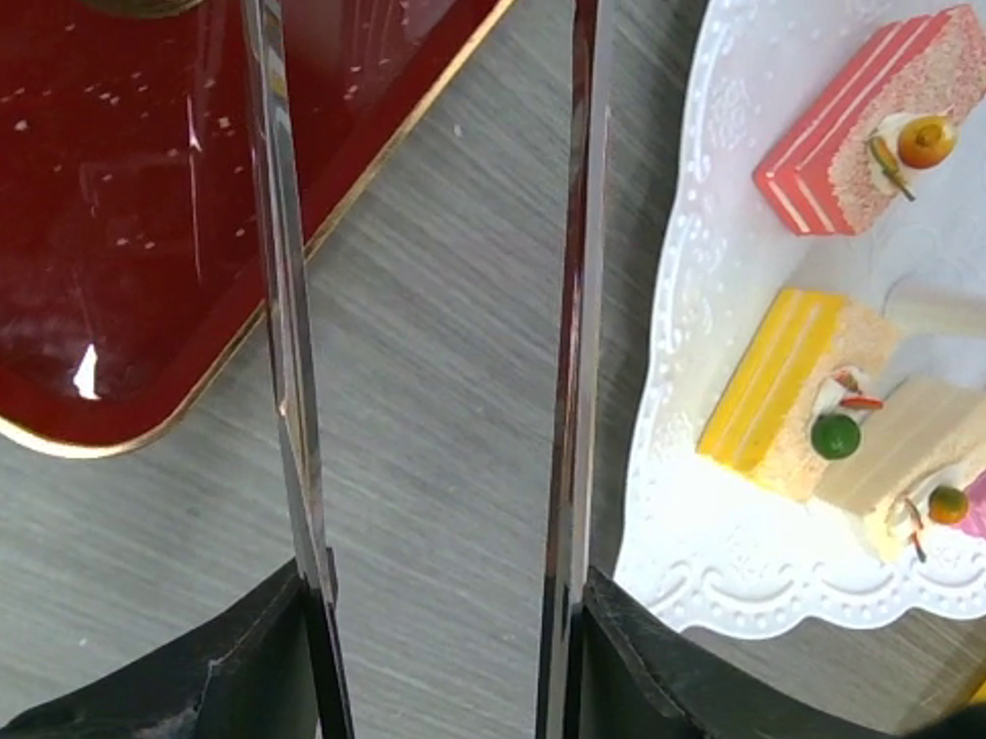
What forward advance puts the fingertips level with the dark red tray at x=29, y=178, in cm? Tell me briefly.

9.8 centimetres forward.

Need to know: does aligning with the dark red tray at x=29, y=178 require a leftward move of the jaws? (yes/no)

Yes

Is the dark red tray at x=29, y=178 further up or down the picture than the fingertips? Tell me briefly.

In the picture, the dark red tray at x=29, y=178 appears further up.

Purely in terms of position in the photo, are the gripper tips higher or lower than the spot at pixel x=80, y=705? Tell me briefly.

In the photo, the gripper tips appear higher than the spot at pixel x=80, y=705.

